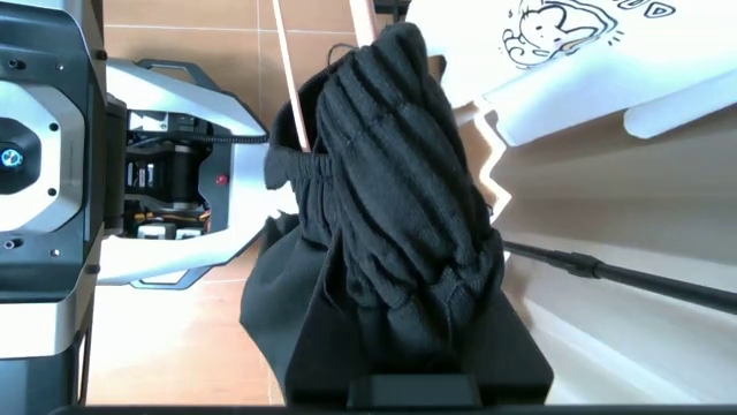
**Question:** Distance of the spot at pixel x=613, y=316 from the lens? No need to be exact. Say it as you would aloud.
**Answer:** eighty-four centimetres

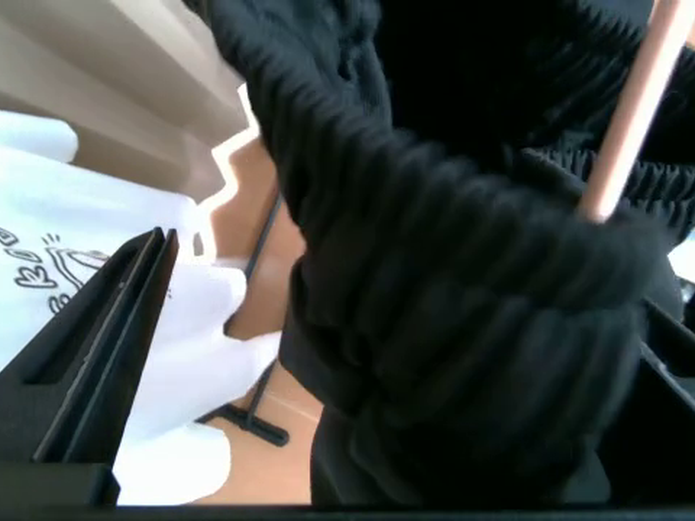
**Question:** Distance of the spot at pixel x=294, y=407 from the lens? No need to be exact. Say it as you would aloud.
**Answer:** one hundred thirty-three centimetres

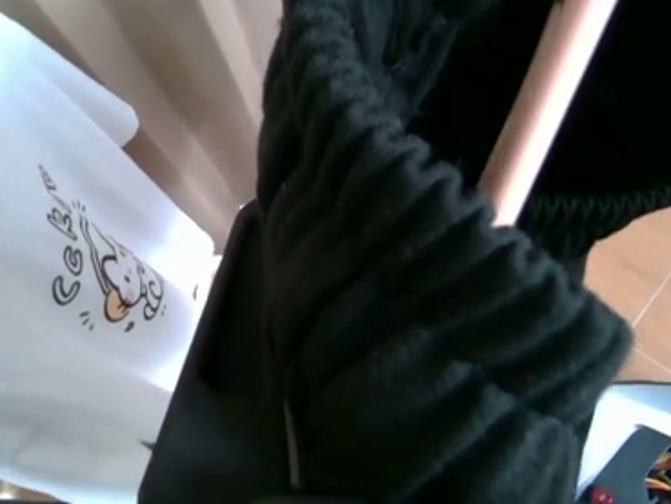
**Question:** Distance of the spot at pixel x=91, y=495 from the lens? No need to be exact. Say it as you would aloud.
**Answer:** forty-eight centimetres

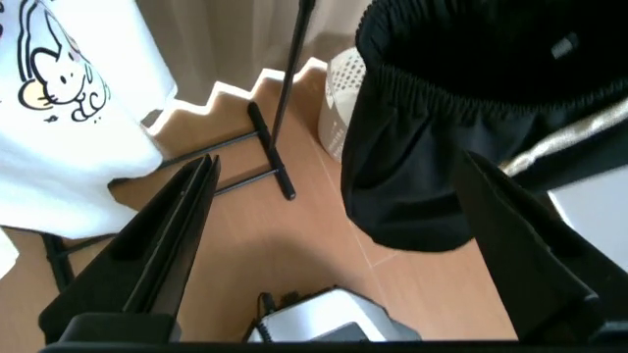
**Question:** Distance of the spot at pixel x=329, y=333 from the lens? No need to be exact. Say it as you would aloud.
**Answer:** eighty-four centimetres

